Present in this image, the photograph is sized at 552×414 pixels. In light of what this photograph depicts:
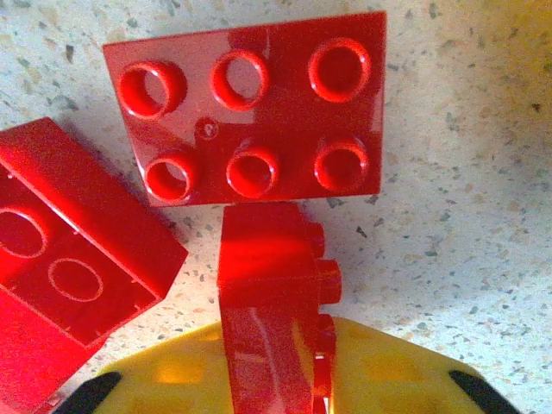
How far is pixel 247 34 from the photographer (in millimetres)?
54

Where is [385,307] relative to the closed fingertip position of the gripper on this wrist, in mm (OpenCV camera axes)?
(32, -5, 11)

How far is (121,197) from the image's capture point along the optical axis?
0.083m

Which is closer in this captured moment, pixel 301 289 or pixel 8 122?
pixel 301 289

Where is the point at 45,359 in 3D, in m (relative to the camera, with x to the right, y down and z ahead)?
(-0.064, 0.041, 0.092)

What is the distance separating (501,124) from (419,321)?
0.062 meters

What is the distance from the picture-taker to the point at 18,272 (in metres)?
0.082

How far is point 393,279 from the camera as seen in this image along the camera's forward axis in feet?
0.324

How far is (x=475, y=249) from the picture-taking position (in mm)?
92

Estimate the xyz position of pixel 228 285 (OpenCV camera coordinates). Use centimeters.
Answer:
(-0.9, 1.4, 6.4)

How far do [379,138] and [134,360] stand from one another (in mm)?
64

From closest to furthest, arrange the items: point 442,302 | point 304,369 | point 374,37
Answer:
point 374,37, point 304,369, point 442,302

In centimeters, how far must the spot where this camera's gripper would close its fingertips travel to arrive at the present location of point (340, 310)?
2.3

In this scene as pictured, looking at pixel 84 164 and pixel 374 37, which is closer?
pixel 374 37

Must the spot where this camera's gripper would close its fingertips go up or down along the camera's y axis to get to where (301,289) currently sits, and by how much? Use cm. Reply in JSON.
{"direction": "up", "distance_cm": 1.9}

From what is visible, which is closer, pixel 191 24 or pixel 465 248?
pixel 191 24

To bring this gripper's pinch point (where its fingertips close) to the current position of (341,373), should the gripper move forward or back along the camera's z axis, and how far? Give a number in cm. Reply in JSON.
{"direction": "back", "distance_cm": 2.6}

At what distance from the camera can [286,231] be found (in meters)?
0.076

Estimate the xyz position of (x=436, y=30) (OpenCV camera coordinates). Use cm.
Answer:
(3.3, -3.7, 6.9)

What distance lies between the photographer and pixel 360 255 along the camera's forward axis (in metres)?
0.096

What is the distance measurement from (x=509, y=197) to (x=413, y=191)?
0.079 feet

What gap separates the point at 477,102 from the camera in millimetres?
74

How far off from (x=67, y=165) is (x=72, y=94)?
0.062 ft

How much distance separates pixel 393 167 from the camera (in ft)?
0.272

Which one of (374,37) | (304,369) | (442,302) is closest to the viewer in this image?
(374,37)

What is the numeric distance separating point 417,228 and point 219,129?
2.36 inches

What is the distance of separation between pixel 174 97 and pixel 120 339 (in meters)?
0.099
